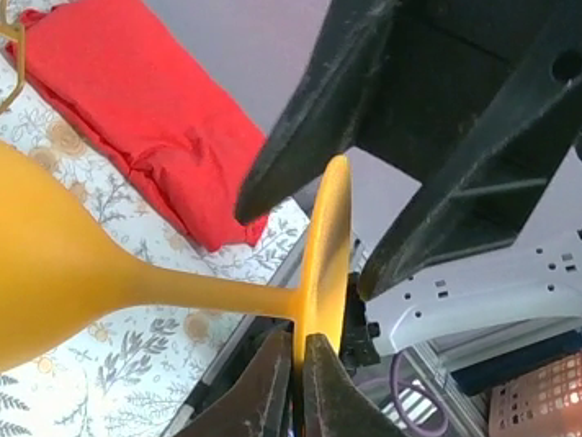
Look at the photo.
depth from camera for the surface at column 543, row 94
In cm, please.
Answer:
The camera is separated from the surface at column 543, row 94 by 16.7 cm.
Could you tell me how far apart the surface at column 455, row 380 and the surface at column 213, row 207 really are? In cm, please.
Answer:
A straight line from the surface at column 455, row 380 to the surface at column 213, row 207 would be 49.9 cm long.
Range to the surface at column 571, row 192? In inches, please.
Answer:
The camera sees the surface at column 571, row 192 at a depth of 31.0 in.
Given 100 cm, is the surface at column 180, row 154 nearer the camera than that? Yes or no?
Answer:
yes
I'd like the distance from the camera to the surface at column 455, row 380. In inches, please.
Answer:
The camera is separated from the surface at column 455, row 380 by 36.8 in.
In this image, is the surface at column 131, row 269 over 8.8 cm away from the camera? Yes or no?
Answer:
yes
